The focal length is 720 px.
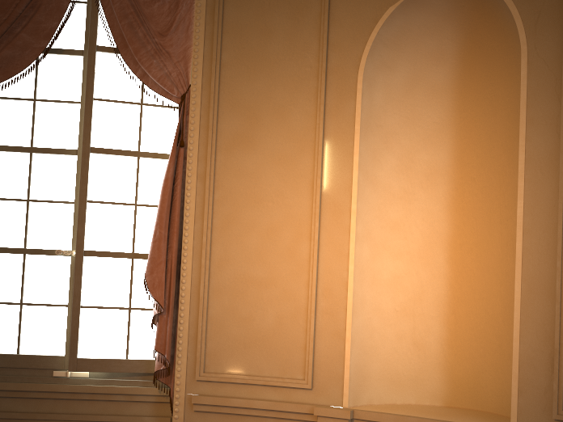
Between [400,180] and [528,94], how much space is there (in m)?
0.95

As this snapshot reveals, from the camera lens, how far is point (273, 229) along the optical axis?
4076 millimetres

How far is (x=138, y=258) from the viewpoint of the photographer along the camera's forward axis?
14.6 feet

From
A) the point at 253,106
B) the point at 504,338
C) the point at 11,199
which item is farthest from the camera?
the point at 11,199

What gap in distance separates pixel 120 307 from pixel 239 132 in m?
1.27

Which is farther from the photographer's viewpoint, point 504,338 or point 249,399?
point 249,399

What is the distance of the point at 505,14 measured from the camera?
3.71m

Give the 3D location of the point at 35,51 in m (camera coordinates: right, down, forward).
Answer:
(-1.44, -0.93, 4.45)

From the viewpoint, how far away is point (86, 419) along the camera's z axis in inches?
171

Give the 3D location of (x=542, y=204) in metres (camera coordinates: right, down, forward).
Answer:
(1.20, -0.03, 3.22)

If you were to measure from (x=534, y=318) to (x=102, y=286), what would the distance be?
2.54m

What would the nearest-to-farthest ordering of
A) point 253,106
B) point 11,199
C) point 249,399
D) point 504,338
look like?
1. point 504,338
2. point 249,399
3. point 253,106
4. point 11,199

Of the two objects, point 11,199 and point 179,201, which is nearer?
point 179,201

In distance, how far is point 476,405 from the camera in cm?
379

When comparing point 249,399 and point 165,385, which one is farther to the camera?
point 165,385

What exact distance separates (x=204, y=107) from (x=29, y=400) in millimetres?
2049

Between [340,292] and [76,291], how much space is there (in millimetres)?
1602

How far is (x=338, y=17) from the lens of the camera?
13.4ft

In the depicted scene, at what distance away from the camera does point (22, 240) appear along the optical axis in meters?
4.53

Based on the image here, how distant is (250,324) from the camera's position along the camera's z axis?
13.3 ft

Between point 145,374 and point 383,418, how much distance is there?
1.58 metres

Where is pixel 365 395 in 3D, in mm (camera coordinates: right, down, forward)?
(456, 1013, 3851)

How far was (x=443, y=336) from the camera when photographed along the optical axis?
395 cm
